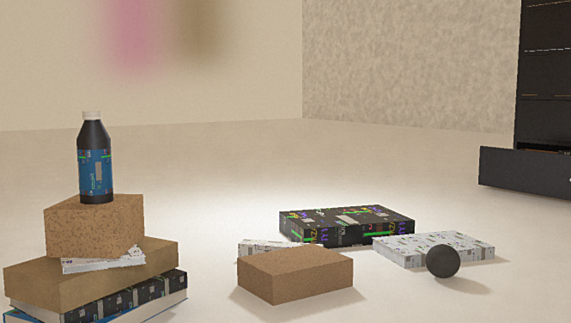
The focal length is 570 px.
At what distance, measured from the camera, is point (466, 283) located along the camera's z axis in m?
1.098

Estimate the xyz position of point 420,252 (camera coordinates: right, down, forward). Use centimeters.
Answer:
(28.4, 19.1, 121.1)

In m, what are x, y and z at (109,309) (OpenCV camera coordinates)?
(-0.270, 0.227, 0.867)

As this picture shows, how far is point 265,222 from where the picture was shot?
62.32 inches

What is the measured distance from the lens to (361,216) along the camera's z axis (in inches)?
56.45

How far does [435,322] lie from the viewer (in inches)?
36.19

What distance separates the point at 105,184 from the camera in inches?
35.70

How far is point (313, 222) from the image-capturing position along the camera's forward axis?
1.372m

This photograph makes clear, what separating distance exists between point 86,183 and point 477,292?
2.348 feet

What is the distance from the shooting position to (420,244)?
126.9cm

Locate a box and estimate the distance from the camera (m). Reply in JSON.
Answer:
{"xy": [343, 225], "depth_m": 1.338}

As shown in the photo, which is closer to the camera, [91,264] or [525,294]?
[91,264]

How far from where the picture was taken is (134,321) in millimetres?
899

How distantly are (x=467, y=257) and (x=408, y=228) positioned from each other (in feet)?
0.611

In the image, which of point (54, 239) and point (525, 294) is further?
point (525, 294)

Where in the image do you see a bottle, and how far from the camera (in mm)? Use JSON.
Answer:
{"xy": [94, 161], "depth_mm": 893}

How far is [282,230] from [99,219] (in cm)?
66.7

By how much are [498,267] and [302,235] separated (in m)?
0.423
